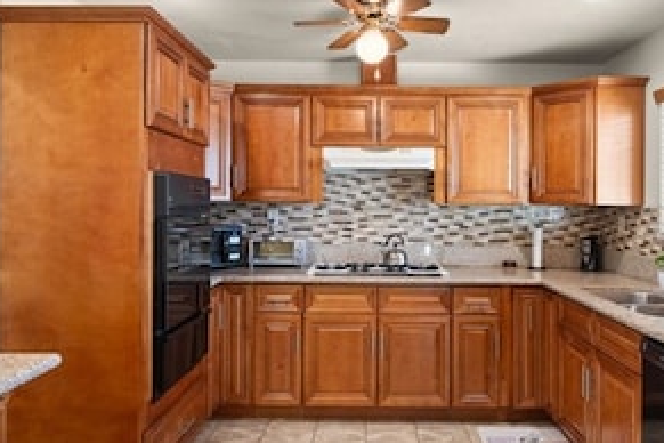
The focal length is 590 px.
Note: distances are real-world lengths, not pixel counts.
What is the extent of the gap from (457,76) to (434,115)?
55 cm

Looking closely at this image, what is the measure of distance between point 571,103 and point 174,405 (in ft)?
9.90

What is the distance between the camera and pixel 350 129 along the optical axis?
4.11 m

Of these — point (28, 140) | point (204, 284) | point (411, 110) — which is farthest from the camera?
point (411, 110)

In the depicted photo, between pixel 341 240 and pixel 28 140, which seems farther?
pixel 341 240

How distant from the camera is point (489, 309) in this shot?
147 inches

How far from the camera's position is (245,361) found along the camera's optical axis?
12.8 ft

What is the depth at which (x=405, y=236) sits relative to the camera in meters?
4.44

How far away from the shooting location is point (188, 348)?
10.1 ft

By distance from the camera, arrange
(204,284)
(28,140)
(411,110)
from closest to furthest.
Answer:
1. (28,140)
2. (204,284)
3. (411,110)

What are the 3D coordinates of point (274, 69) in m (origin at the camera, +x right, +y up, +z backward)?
(-0.42, 1.18, -4.50)

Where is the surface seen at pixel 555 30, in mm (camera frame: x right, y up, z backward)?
(1425, 1214, -3554)

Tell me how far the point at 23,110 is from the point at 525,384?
3.16 meters

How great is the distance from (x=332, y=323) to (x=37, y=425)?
1.75m

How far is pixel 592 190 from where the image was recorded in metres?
3.69

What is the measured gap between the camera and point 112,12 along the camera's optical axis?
97.0 inches

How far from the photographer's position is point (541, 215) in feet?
14.3

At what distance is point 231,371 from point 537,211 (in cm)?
248

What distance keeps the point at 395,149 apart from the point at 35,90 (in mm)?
2280

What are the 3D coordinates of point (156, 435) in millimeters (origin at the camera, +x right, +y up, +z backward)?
(-765, -937, -2747)

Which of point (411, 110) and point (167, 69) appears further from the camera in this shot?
point (411, 110)

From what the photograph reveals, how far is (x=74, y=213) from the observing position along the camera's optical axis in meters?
2.56
